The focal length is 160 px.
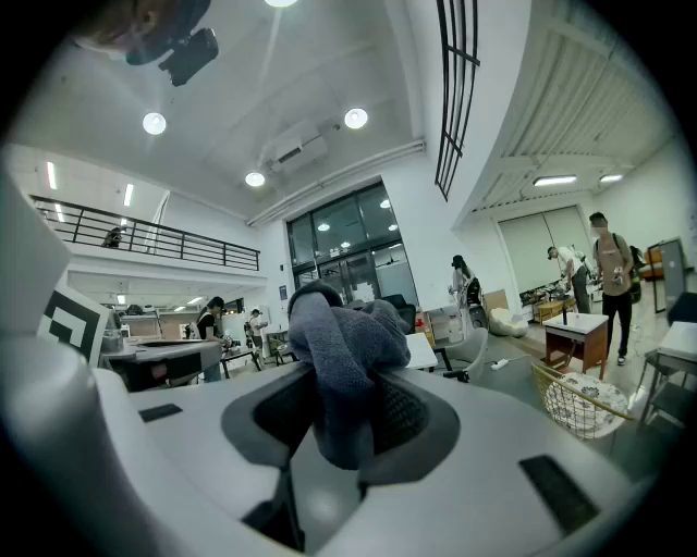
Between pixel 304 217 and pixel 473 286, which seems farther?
pixel 304 217

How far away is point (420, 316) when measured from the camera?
3202 millimetres

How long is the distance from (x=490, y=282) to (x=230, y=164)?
7180mm

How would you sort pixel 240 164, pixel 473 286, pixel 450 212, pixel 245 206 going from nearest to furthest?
1. pixel 473 286
2. pixel 450 212
3. pixel 240 164
4. pixel 245 206

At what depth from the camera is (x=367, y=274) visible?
14.356ft

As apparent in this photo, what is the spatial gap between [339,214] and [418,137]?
10.313 ft

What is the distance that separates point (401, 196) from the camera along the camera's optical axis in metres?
3.881

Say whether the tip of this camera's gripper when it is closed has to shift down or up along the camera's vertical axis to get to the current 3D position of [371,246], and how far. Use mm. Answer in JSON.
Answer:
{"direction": "up", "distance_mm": 1013}

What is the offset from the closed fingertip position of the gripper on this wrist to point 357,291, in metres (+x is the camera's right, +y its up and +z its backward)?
(0.370, -0.188, -4.337)

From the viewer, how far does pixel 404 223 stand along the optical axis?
382.9cm

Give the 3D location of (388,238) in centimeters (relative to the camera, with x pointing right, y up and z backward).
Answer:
(115.2, 114.4, -416.2)

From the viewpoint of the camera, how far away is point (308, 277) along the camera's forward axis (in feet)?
16.732

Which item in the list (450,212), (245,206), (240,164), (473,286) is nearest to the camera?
(473,286)

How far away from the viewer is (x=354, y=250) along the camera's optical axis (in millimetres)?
4471

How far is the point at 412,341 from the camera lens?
1.199 m

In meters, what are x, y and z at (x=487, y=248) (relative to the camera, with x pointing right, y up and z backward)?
(3.266, 0.771, -3.021)

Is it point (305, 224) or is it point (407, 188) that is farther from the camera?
point (305, 224)

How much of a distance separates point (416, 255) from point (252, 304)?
18.099 ft

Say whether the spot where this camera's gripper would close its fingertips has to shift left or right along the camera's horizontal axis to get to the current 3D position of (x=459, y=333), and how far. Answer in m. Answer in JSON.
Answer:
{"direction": "right", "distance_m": 2.225}

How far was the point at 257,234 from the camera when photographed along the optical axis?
549.8 centimetres

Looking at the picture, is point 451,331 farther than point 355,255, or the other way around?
point 355,255

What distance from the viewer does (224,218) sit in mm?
4300

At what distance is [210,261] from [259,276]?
1.564m

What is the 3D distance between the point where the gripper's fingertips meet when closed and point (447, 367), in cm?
151.5

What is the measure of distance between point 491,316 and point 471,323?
27.24 inches

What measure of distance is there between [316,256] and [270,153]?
125.20 inches

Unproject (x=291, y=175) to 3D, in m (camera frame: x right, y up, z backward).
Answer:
(-1.647, 3.319, -4.456)
